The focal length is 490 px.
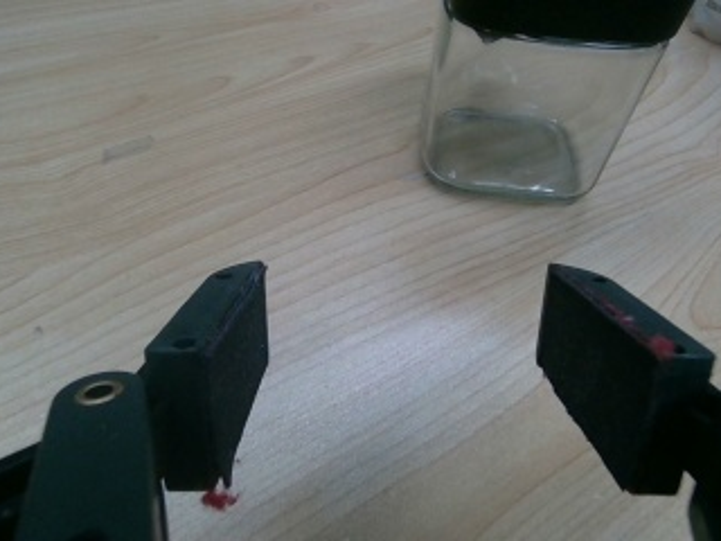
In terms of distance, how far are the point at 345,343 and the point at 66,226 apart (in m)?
0.114

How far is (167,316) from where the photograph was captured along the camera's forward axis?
15.5 centimetres

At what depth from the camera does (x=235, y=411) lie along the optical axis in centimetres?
8.0

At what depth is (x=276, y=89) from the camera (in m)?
0.248

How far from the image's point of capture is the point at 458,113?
17.9cm

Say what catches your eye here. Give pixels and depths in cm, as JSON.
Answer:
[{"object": "jar", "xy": [532, 102], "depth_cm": 17.1}]

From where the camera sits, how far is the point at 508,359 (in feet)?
0.497

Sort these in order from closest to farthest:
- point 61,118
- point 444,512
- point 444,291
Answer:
point 444,512 → point 444,291 → point 61,118

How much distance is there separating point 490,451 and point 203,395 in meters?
0.091

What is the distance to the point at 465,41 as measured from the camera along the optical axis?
0.159 meters

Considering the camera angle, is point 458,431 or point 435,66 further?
point 435,66

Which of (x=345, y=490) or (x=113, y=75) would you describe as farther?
(x=113, y=75)

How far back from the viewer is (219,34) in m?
0.284

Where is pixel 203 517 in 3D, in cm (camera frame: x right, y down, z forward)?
(-3.8, 6.0, 11.8)

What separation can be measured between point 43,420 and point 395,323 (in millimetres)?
104

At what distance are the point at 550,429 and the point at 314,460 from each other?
6.7 centimetres

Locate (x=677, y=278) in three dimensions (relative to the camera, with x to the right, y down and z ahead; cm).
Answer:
(11.5, 0.3, 17.7)

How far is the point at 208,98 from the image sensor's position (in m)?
0.240
